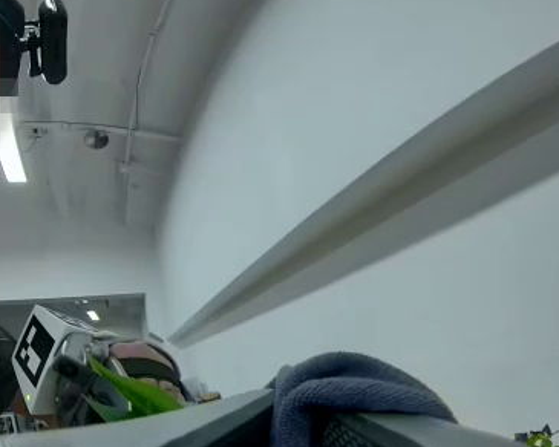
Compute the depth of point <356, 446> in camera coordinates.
It's about 5.3 cm away.
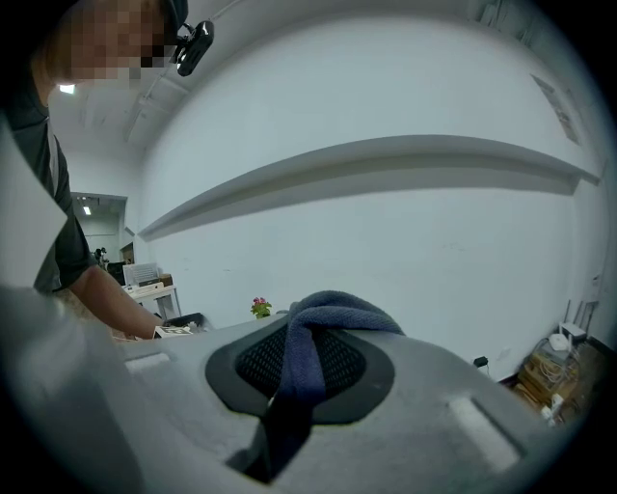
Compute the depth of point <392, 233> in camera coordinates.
It's about 56.0 cm away.
